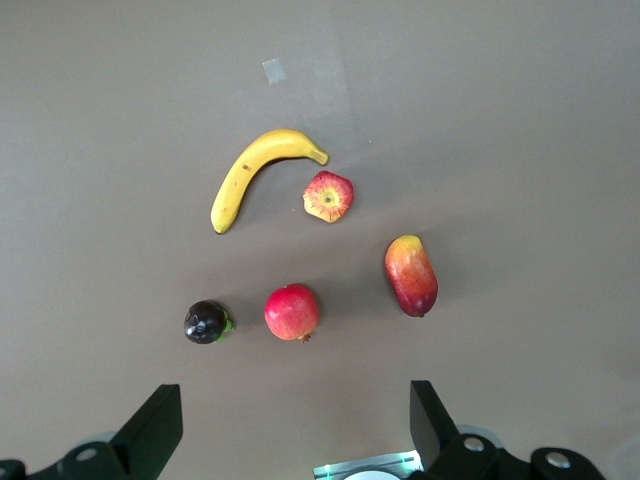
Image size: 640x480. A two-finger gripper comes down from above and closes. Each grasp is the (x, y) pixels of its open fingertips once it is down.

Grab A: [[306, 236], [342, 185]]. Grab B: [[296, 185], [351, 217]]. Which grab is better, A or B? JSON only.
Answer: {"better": "B", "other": "finger_hits_object"}

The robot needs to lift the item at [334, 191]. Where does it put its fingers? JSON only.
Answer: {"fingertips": [[297, 199], [359, 190]]}

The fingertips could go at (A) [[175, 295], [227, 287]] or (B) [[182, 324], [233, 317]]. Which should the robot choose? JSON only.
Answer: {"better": "B", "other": "misses"}

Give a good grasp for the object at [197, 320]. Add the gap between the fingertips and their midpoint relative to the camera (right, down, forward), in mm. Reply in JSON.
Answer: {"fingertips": [[183, 305], [232, 334]], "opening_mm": 83, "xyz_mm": [-171, 112, 575]}

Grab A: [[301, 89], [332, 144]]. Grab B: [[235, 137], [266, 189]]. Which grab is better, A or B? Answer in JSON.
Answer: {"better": "B", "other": "misses"}

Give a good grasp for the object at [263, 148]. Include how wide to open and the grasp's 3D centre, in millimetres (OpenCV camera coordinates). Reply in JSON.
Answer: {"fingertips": [[239, 147], [262, 180]], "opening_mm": 55, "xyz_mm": [-100, -112, 540]}

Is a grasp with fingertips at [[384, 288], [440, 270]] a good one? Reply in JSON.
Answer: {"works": true}

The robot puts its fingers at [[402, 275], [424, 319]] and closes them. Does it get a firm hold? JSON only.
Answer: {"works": false, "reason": "finger_hits_object"}

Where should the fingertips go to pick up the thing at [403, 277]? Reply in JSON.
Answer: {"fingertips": [[384, 286], [438, 266]]}

